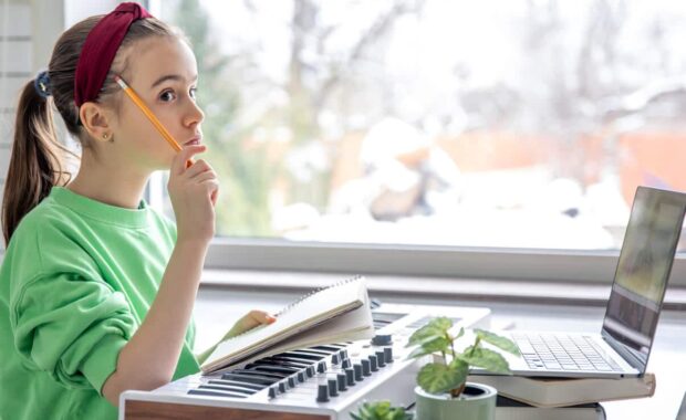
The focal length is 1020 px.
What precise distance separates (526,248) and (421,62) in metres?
0.47

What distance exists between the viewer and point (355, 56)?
226 cm

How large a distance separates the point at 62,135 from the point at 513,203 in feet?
3.23

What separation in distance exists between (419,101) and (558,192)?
36cm

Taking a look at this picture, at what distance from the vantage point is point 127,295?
140 centimetres

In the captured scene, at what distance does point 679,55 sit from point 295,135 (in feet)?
2.76

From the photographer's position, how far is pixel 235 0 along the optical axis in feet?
7.65

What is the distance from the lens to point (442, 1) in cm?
220

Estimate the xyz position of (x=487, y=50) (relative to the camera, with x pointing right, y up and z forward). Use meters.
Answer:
(0.31, 0.34, 2.19)

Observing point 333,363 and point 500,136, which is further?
point 500,136

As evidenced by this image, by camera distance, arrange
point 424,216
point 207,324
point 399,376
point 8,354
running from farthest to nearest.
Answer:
point 424,216 → point 207,324 → point 8,354 → point 399,376

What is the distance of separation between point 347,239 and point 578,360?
111 centimetres

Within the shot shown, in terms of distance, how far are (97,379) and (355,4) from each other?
1286mm

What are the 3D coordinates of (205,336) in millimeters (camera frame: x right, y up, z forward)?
(-245, -225, 1810)

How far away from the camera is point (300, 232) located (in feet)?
7.69

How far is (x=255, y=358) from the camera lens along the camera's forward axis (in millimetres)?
1177

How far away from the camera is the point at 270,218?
7.73 feet

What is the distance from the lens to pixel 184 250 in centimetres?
127

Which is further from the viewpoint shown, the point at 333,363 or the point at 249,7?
the point at 249,7

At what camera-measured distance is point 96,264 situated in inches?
52.4

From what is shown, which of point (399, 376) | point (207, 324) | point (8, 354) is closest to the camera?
point (399, 376)

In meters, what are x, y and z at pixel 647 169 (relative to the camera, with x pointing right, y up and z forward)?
(0.63, 0.08, 2.11)

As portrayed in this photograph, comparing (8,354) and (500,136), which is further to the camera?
(500,136)
